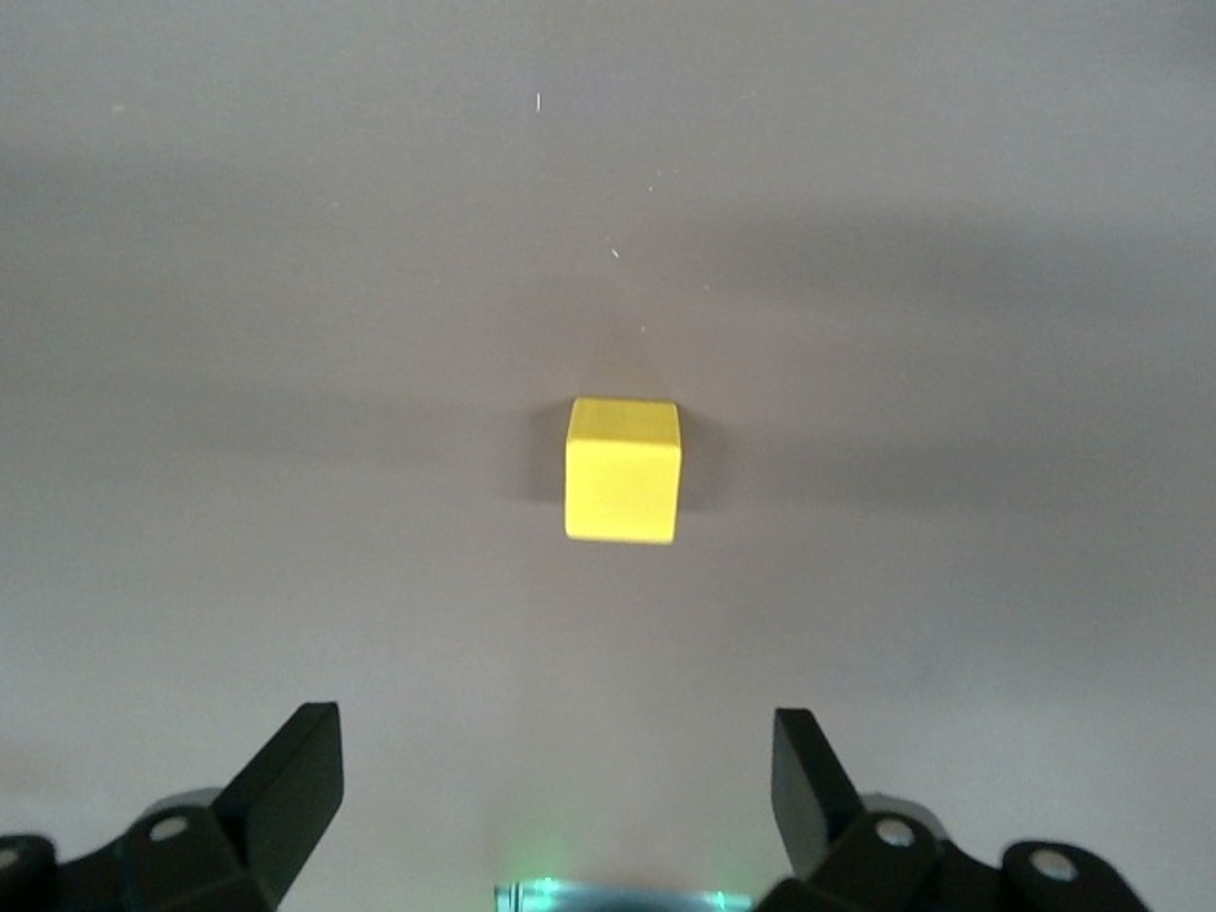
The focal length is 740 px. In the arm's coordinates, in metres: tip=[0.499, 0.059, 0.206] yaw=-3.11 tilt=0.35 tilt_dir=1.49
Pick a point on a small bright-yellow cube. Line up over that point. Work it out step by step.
Small bright-yellow cube: pixel (620, 472)
Spot straight below the gripper: (601, 386)
Gap right in the picture ≈ 0.010 m
Gap up in the picture ≈ -0.019 m
Picture right, in the arm's axes = (cos(yaw), sin(yaw)) = (cos(-3.11), sin(-3.11)) = (-1.000, -0.032)
Picture up, in the arm's axes = (-sin(yaw), cos(yaw)) = (0.032, -1.000)
Move = gap right * picture right + gap up * picture up = 0.010 * (-1.000, -0.032) + (-0.019) * (0.032, -1.000) = (-0.011, 0.019) m
New position = tip + move = (0.499, 0.059) + (-0.011, 0.019) = (0.488, 0.078) m
Length of the move = sqrt((-0.011)^2 + 0.019^2) = 0.022 m
Already lined up (within 0.02 m)? 0.022 >= 0.02, so no
